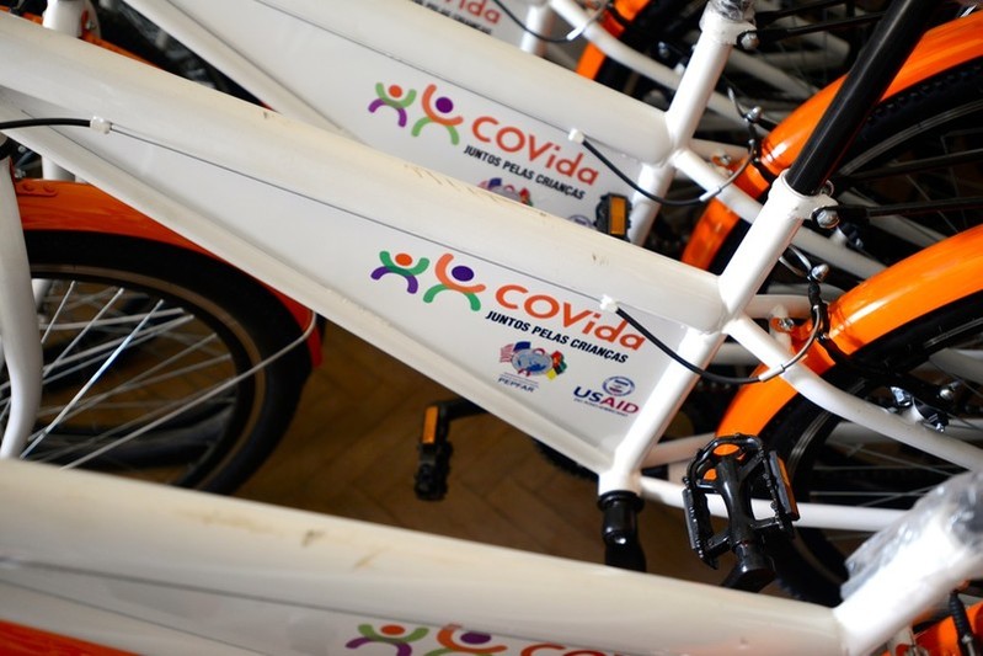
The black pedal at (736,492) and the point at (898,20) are 34.3 centimetres apart.
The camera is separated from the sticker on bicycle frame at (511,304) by 104.1 centimetres.
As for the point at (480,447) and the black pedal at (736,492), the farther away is the point at (480,447).
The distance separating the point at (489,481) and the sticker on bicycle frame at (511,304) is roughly 41.5 centimetres.
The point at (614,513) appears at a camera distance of 114.2 centimetres.
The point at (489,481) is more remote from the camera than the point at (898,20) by 56.7 centimetres.
